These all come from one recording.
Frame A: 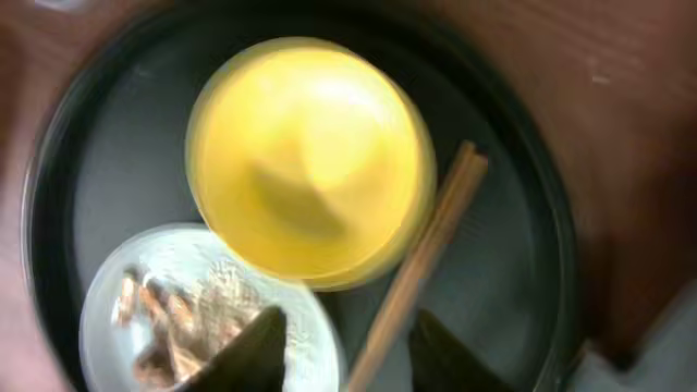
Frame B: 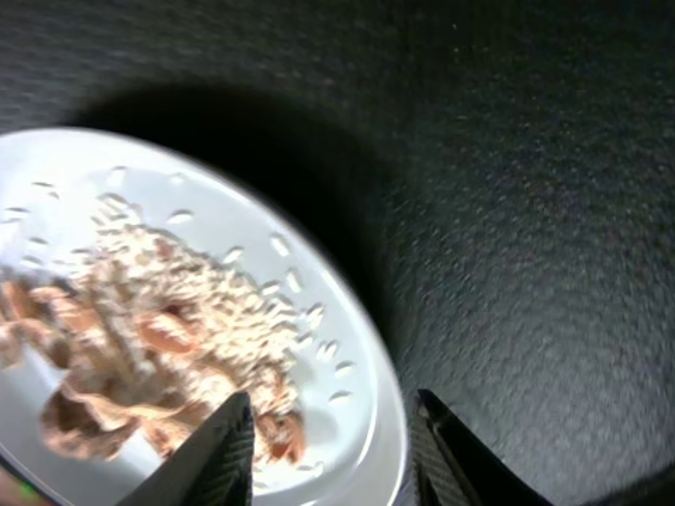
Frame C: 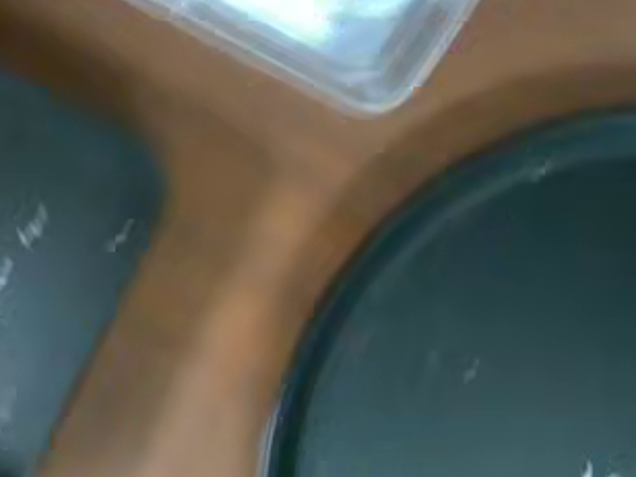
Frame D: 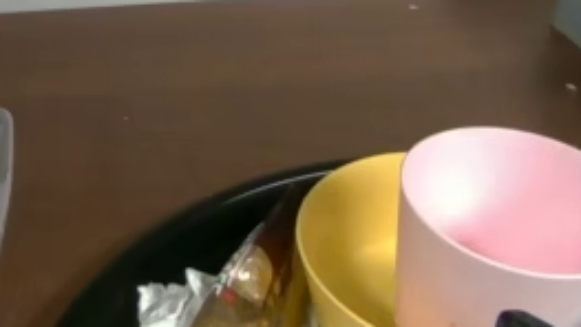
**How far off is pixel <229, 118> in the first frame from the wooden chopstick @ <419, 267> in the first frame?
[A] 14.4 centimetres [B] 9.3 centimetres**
[A] 14.4 centimetres

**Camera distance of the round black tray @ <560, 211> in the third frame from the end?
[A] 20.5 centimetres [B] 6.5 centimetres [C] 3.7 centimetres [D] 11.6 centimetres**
[D] 11.6 centimetres

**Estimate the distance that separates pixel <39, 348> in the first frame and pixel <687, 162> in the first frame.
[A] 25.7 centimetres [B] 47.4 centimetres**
[B] 47.4 centimetres

